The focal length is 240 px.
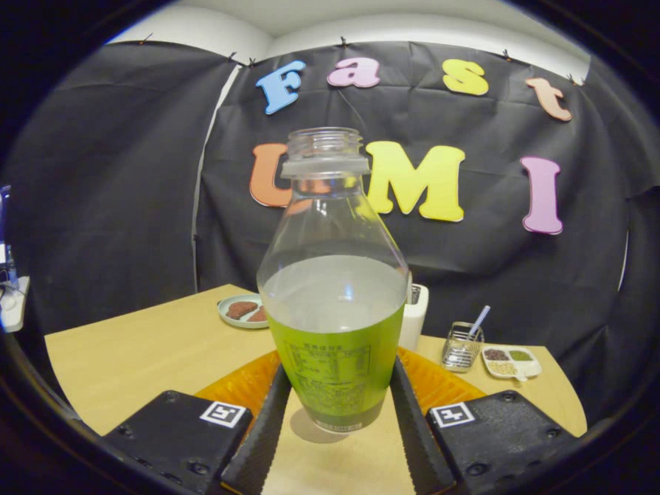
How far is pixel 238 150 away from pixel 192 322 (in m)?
0.802

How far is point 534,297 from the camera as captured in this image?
51.4 centimetres

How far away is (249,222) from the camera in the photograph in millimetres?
868

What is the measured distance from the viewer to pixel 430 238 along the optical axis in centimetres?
65.5

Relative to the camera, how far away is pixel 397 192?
0.690 metres

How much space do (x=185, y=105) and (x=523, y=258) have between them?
1586mm

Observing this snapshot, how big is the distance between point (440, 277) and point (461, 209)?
0.793 ft

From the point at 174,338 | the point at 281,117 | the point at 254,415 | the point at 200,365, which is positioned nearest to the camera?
the point at 254,415

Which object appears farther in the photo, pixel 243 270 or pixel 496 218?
pixel 243 270

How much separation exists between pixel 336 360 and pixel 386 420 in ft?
1.078

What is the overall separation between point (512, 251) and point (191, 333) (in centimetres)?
91.3

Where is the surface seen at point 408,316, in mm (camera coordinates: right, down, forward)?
(143, 144, 404)

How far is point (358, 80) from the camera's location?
2.327 ft

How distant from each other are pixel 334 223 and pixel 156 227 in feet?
3.500

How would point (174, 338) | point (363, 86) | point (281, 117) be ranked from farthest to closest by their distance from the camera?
point (281, 117), point (363, 86), point (174, 338)

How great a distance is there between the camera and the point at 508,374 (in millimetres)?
320

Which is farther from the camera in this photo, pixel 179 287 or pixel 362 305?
pixel 179 287

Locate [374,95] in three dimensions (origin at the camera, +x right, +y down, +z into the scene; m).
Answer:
(0.153, -0.655, 0.699)

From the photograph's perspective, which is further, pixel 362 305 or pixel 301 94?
pixel 301 94

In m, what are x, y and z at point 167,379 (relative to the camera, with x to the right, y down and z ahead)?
(-0.305, 0.270, 0.283)

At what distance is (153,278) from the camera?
0.829 metres

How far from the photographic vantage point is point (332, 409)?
102mm

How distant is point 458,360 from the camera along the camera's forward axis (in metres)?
0.399
